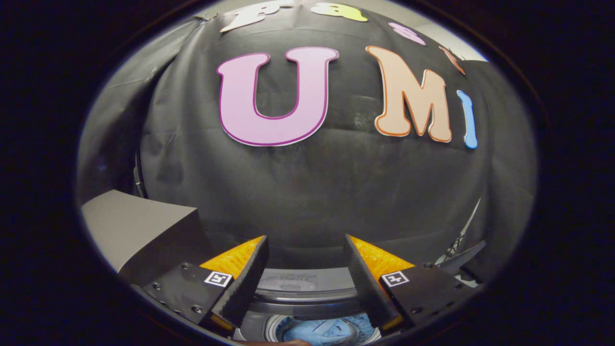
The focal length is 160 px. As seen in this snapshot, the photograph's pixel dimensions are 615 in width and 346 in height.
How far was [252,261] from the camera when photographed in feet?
0.322

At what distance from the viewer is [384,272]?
0.265 ft

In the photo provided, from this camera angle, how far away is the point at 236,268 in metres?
0.084

